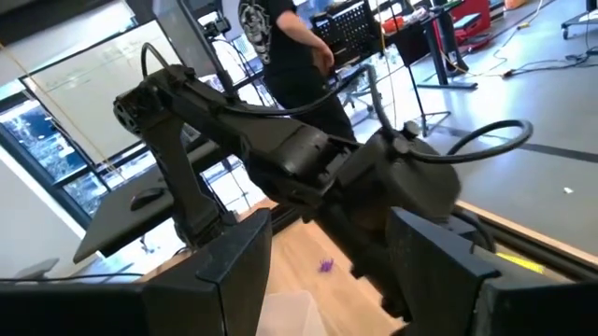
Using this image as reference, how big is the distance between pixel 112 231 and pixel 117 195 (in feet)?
1.259

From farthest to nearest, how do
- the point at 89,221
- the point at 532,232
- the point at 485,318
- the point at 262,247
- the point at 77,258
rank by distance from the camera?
1. the point at 89,221
2. the point at 77,258
3. the point at 532,232
4. the point at 262,247
5. the point at 485,318

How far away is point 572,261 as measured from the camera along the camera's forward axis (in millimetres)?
341

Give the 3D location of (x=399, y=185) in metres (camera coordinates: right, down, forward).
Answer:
(0.063, 0.012, 0.201)

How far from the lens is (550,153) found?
5.689 feet

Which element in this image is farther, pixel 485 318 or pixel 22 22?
pixel 22 22

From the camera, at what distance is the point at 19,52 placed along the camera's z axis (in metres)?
2.619

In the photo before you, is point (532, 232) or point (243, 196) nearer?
point (532, 232)

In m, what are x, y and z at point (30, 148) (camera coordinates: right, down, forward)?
(-2.627, -0.180, 2.863)

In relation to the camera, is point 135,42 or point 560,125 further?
point 135,42

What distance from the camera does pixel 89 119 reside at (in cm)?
260.8

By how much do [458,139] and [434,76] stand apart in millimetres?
1491

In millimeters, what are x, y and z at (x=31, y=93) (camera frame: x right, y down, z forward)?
(-2233, -603, 2443)

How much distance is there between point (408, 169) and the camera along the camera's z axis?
0.212m

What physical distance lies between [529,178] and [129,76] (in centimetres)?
312.4

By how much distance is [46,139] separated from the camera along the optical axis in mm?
2883

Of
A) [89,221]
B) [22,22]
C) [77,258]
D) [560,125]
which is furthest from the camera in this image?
[89,221]

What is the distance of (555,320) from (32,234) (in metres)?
3.833

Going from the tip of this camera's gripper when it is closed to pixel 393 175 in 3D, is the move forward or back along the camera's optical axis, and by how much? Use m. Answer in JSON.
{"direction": "forward", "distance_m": 0.095}

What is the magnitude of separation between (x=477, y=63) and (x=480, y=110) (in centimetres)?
113.1

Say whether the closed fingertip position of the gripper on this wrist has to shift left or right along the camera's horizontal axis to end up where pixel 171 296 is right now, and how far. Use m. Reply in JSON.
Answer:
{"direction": "left", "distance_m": 0.029}

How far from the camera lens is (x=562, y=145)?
1747mm

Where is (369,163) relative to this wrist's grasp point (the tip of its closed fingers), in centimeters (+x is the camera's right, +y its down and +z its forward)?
(3.6, -2.1, 10.8)

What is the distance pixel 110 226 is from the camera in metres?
0.998

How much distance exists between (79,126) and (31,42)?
2.879ft

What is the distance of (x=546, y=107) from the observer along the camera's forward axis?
6.916 ft

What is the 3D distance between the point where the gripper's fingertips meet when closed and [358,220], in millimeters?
137
